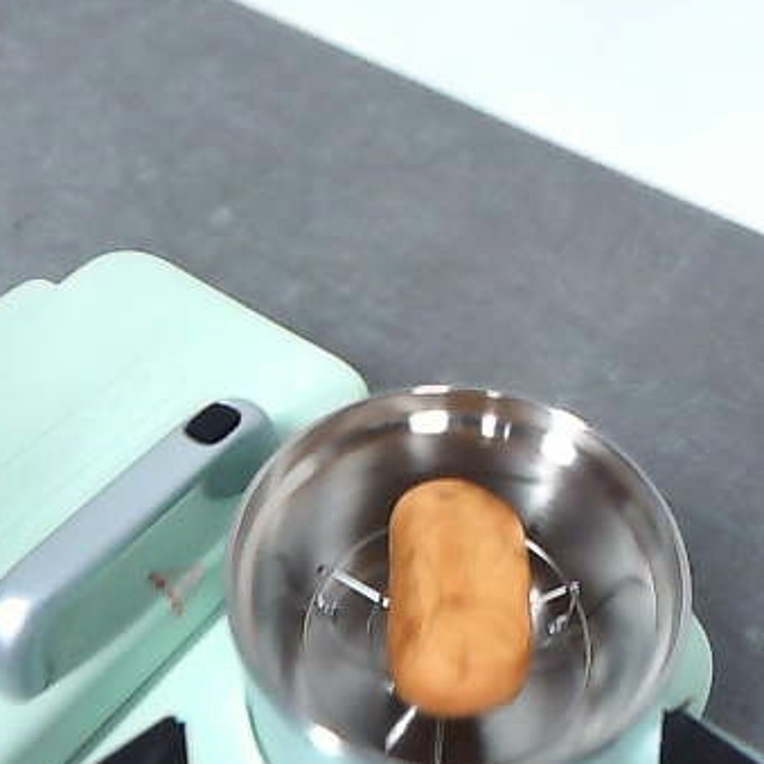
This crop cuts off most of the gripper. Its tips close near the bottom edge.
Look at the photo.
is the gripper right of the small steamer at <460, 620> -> No
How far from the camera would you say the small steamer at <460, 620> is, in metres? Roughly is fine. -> Around 0.33 m
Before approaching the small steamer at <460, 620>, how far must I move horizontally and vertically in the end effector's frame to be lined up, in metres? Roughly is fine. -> Right: 0.01 m, down: 0.08 m
